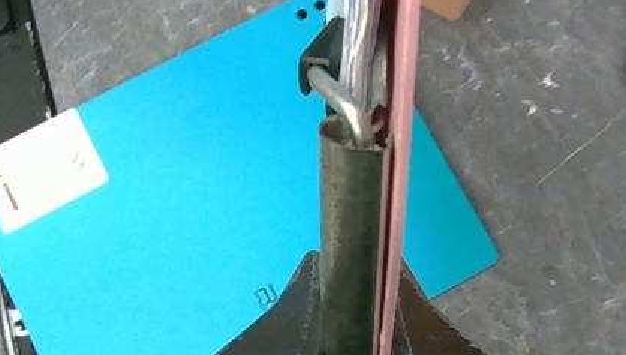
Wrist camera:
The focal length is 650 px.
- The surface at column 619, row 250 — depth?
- The camera is 42.8 cm from the surface at column 619, row 250.
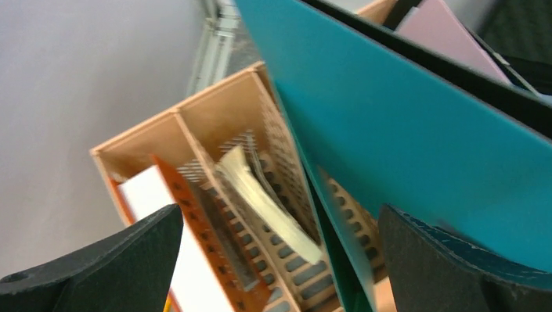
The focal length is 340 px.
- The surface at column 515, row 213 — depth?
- The camera is 13.6 cm from the surface at column 515, row 213.
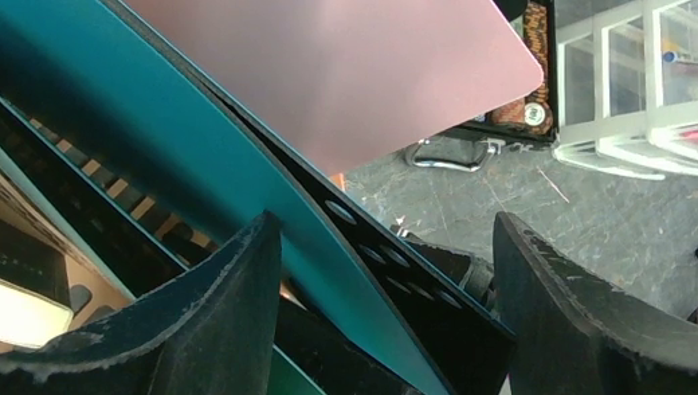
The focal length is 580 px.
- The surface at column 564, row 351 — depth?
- The camera is 8.5 cm from the surface at column 564, row 351.
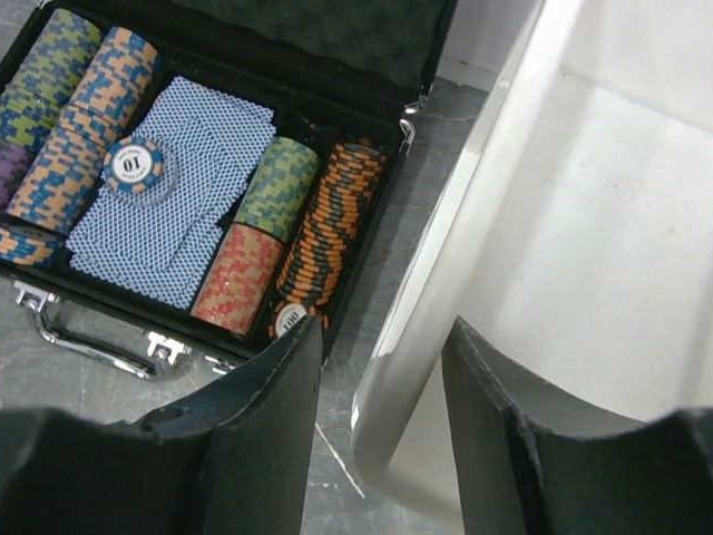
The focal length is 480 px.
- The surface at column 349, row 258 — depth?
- The camera is 34.2 cm from the surface at column 349, row 258.
